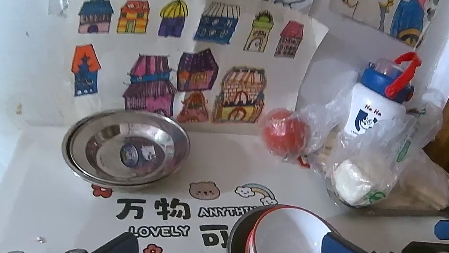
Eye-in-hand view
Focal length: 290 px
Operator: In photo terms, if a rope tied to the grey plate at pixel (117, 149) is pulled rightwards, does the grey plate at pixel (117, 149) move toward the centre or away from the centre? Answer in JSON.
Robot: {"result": "toward the centre"}
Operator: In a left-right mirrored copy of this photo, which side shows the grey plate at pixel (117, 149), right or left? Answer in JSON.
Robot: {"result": "right"}
